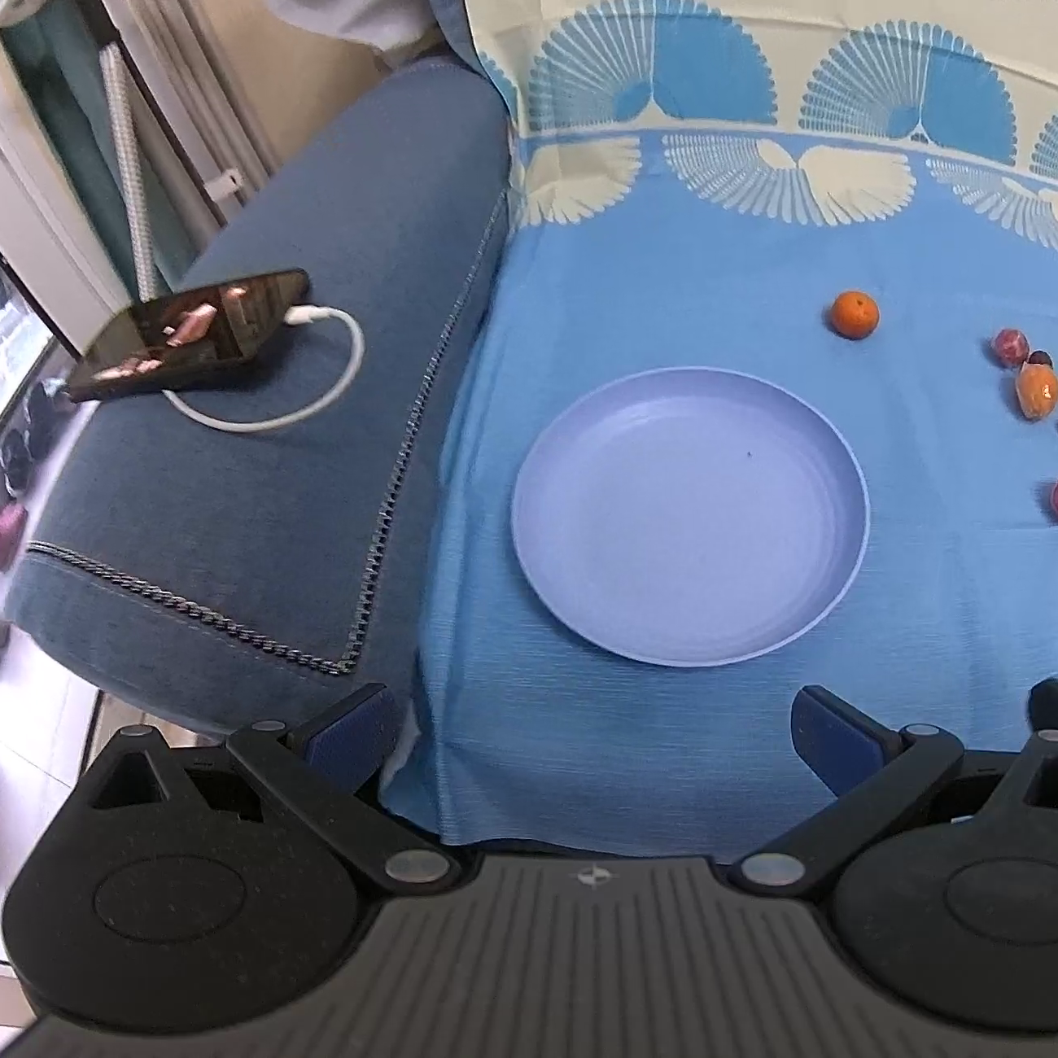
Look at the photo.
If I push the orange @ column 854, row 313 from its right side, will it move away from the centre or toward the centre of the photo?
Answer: Toward the centre
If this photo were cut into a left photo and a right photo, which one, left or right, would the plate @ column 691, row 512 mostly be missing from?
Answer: Left
